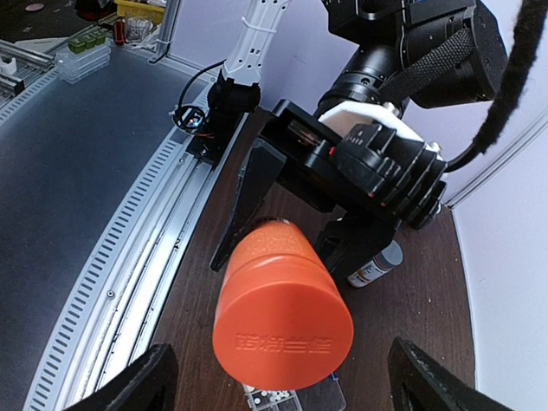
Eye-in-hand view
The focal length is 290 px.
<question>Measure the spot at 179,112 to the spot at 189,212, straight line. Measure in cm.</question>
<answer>That's roughly 24.9 centimeters.</answer>
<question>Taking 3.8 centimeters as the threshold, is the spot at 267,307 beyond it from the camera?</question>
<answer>yes</answer>
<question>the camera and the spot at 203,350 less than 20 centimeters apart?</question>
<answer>no</answer>
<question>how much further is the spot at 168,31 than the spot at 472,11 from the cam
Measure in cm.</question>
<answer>Roughly 52.5 centimeters.</answer>
